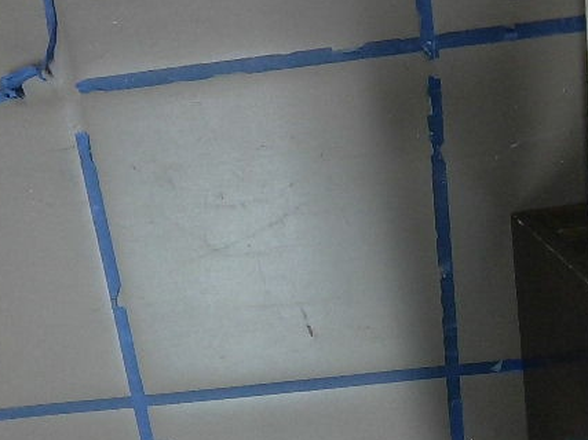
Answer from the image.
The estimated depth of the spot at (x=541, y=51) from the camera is 412 mm.
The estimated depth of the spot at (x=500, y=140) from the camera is 429 mm.
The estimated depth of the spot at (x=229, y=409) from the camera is 493 mm.
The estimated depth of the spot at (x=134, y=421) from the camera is 501 mm.
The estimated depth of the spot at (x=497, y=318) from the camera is 461 mm.
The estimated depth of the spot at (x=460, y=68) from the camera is 419 mm.
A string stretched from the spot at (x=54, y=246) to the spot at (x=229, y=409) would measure 179 mm.
